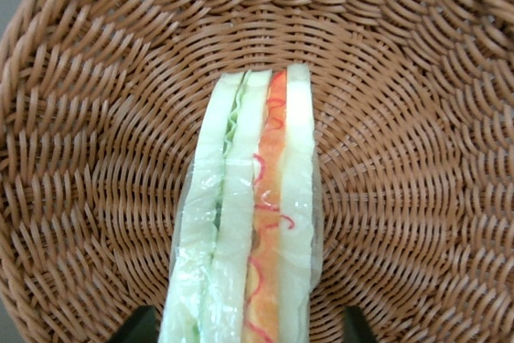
Q: If the hand keeps moving straight where it points, how far until the fingertips are level with the basket at 441,178? Use a full sentence.
A: To be level with the basket at 441,178, the gripper must still advance 4.9 cm.
Q: How far do I shift left or right to line up with the basket at 441,178? Use a full sentence.
A: Lining my fingers up with the basket at 441,178 takes a sideways move of 10.6 cm to the right.
Q: you're the gripper. is the sandwich at 249,251 less than 3 cm from your fingertips?
A: no
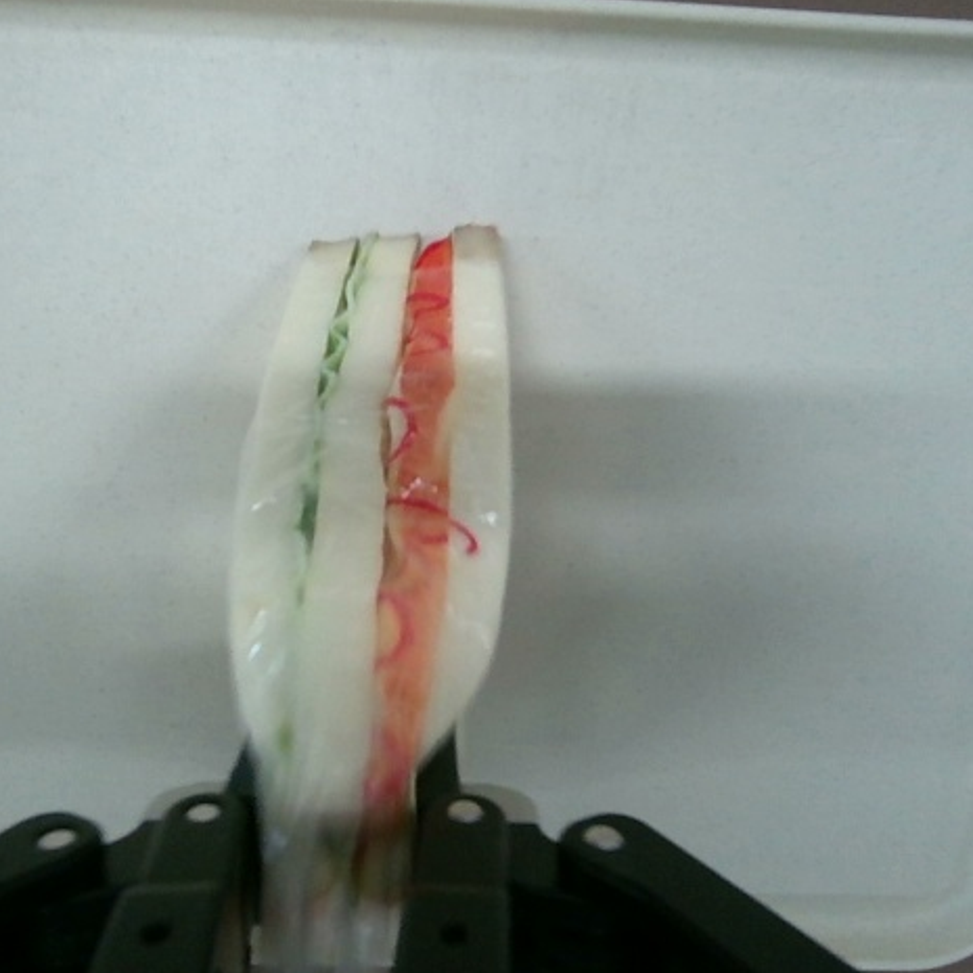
Q: If the hand keeps moving straight where it points, how far until the fingertips are level with the tray at 789,392? Use a full sentence.
A: To be level with the tray at 789,392, the gripper must still advance 6.0 cm.
Q: How far do I shift left or right to line up with the sandwich at 373,538? Use a full sentence.
A: Lining my fingers up with the sandwich at 373,538 takes a sideways move of 0.4 cm to the right.
